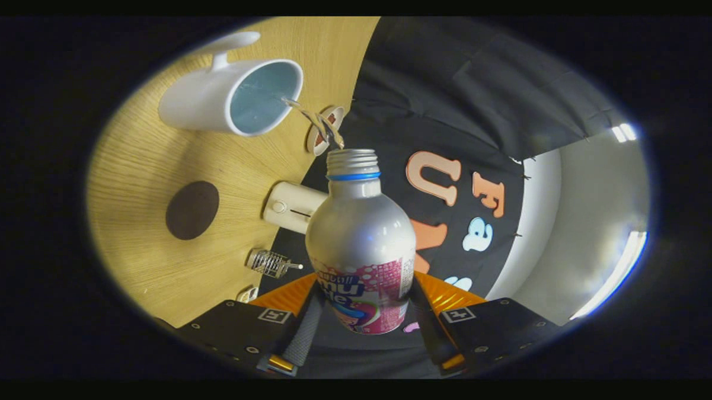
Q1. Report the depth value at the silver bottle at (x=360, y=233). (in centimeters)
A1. 9.3 centimeters

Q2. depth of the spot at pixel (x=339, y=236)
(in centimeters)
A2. 9.5 centimeters

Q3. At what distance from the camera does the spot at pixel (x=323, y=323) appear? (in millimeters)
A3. 716 millimeters

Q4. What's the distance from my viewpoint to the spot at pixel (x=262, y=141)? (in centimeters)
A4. 28.8 centimeters

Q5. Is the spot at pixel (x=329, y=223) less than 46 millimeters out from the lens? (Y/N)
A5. N

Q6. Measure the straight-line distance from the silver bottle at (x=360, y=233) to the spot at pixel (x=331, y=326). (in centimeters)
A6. 91.8 centimeters

